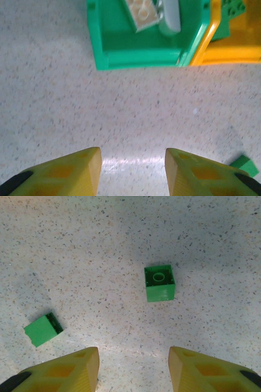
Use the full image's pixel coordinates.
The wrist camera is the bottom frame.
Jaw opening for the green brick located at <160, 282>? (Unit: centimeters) About 3.1 centimeters.
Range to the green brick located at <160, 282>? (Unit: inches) About 7.0 inches.
